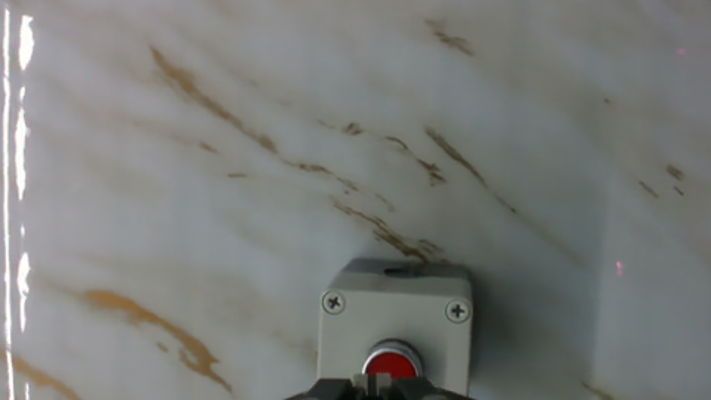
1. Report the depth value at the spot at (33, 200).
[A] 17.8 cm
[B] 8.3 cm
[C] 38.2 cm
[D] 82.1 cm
C
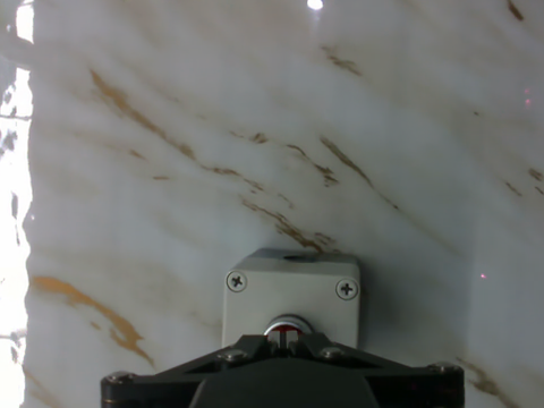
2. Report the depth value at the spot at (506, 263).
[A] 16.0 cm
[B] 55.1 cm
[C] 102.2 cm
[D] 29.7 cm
D
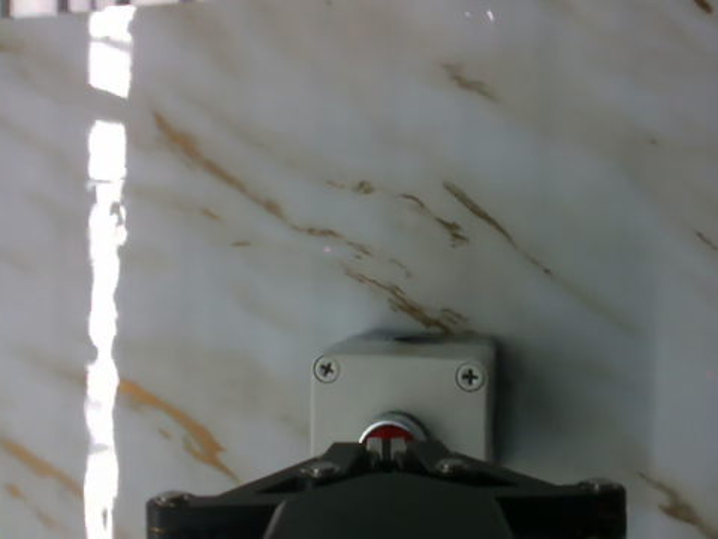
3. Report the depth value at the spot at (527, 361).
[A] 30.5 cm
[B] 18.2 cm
A
